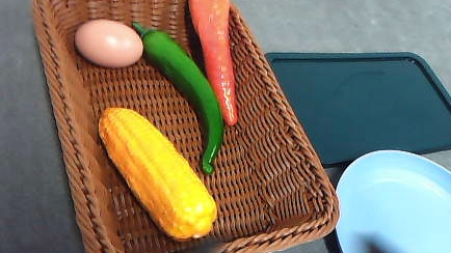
Input: Which side of the frame must the corn be shifted toward so it is in line with the gripper?
Output: right
Input: in the image, relative to the carrot, is the basket at pixel (293, 195) left or right?
Output: right
Input: To narrow the gripper's gap from the egg, is a move to the left or to the right needed?
Output: left
Input: With respect to the picture, does the corn head down or up to reach the green pepper?
Output: up
Input: In camera-relative terms, what left/right, up/down and forward/back movement carries the egg at pixel (110, 45) to the position of the green pepper at pixel (188, 84)?
Output: right by 68 millimetres, then down by 34 millimetres, then forward by 16 millimetres
